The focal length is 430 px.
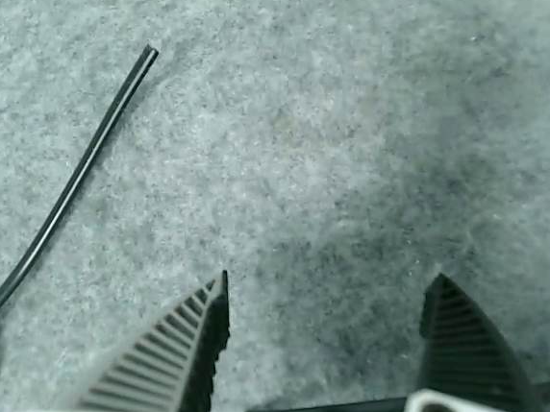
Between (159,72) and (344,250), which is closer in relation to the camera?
(344,250)

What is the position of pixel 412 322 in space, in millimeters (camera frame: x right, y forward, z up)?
(43, 137, -37)

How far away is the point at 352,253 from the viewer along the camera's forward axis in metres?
0.144

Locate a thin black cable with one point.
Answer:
[78,180]

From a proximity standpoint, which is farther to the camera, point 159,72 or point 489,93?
point 159,72

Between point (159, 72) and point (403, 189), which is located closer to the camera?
point (403, 189)

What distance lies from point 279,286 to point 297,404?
0.038 m

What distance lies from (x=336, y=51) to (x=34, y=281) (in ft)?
0.462

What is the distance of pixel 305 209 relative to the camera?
0.149 m

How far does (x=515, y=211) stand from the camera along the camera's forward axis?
13.5 centimetres

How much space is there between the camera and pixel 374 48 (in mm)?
152

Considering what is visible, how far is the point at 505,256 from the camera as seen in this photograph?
0.439 ft

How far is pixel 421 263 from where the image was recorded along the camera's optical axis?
0.455 ft

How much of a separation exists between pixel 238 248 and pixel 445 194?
0.233ft

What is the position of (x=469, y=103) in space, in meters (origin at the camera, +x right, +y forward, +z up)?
(0.063, 0.143, 0.034)

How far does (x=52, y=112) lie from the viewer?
0.177m

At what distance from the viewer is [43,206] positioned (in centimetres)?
16.8

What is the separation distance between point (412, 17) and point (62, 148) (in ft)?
0.460
